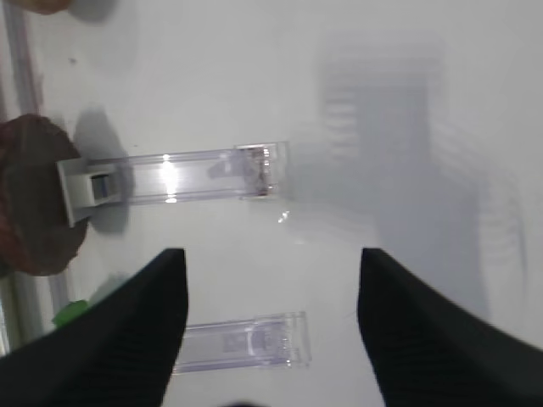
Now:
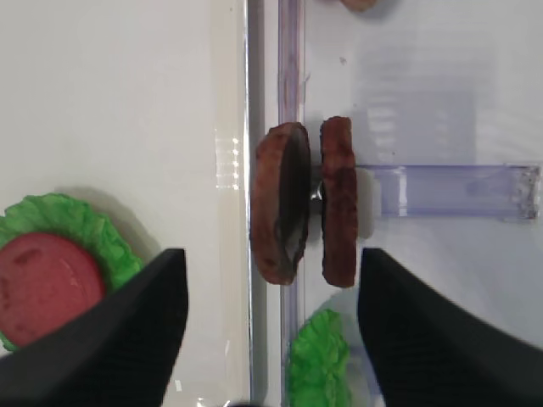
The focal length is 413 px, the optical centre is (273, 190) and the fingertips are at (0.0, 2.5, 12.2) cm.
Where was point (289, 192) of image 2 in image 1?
out of view
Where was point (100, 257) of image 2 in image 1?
out of view
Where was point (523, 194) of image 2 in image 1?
[255, 174]
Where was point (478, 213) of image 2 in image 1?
[219, 194]
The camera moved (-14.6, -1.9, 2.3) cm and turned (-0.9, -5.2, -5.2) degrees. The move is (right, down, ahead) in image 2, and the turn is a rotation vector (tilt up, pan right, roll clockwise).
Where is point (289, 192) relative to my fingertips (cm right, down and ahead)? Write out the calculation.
In image 1: out of view, so can't triangulate
Estimated depth ≈ 20.8 cm
Right of the camera = (x - centre x) × depth / focal length = (289 - 273) × 20.8 / 413 = 0.8 cm
Down from the camera = (y - centre y) × depth / focal length = (192 - 190) × 20.8 / 413 = 0.1 cm
From the fingertips = (right, down, depth) - fingertips = (0.8, 0.1, 20.8) - (0.0, 2.5, 12.2) = (0.8, -2.4, 8.6) cm
Between the fingers? no
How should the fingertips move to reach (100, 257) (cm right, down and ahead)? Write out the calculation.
In image 1: out of view, so can't triangulate
Estimated depth ≈ 27.4 cm
Right of the camera = (x - centre x) × depth / focal length = (100 - 273) × 27.4 / 413 = -11.5 cm
Down from the camera = (y - centre y) × depth / focal length = (257 - 190) × 27.4 / 413 = 4.4 cm
From the fingertips = (right, down, depth) - fingertips = (-11.5, 4.4, 27.4) - (0.0, 2.5, 12.2) = (-11.5, 1.9, 15.2) cm
Between the fingers? no
